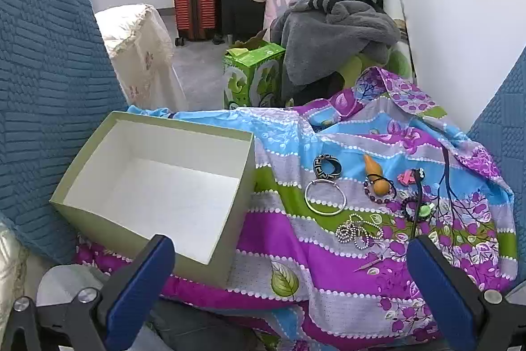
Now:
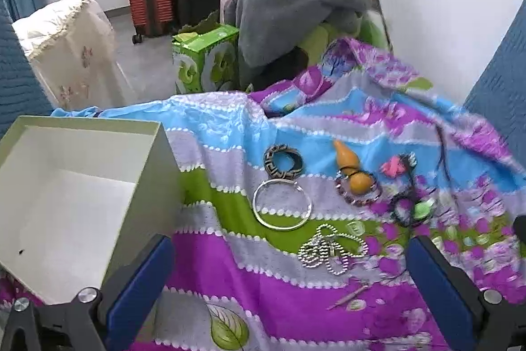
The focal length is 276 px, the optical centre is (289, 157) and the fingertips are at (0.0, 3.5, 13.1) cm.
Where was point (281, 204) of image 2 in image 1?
[325, 197]
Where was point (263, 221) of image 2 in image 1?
[312, 208]
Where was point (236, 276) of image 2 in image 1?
[295, 242]
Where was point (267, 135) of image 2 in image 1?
[316, 146]
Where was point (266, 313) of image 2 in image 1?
[312, 270]
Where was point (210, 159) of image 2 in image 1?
[272, 161]
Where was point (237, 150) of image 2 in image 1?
[294, 156]
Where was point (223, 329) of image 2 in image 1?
[281, 280]
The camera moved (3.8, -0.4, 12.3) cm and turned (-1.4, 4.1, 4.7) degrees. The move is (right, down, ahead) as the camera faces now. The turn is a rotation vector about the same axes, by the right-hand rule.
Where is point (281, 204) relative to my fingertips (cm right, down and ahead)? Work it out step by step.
In image 1: (325, 197)
Lens distortion: small
Without the rotation = (325, 197) rotated by (1.4, -4.1, -4.7) degrees = (308, 188)
Parallax in x = 308 - 281 = 27 px
Pixels from centre = 308 - 289 = 19 px
Depth = (focal length × move right - pixels from centre × move ahead) / parallax = (276 × 3.8 - 19 × 12.3) / 27 = (1048.8 - 233.7) / 27 = 815.1 / 27 = 30.2 cm
Right of the camera = (x - centre x) × depth / focal length = (281 - 289) × 30.2 / 276 = -0.9 cm
Down from the camera = (y - centre y) × depth / focal length = (204 - 157) × 30.2 / 276 = 5.1 cm
From the fingertips = (right, down, depth) - fingertips = (-0.9, 5.1, 30.2) - (0.0, 3.5, 13.1) = (-0.9, 1.6, 17.1) cm
Between the fingers? no
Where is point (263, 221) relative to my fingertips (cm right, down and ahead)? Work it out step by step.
In image 1: (312, 208)
Lens distortion: small
Without the rotation = (312, 208) rotated by (1.4, -4.1, -4.7) degrees = (296, 200)
Parallax in x = 296 - 263 = 33 px
Pixels from centre = 296 - 289 = 7 px
Depth = (focal length × move right - pixels from centre × move ahead) / parallax = (276 × 3.8 - 7 × 12.3) / 33 = (1048.8 - 86.1) / 33 = 962.7 / 33 = 29.2 cm
Right of the camera ≈ -2.9 cm
Down from the camera ≈ 6.9 cm
From the fingertips = (right, down, depth) - fingertips = (-2.9, 6.9, 29.2) - (0.0, 3.5, 13.1) = (-2.9, 3.4, 16.1) cm
Between the fingers? no
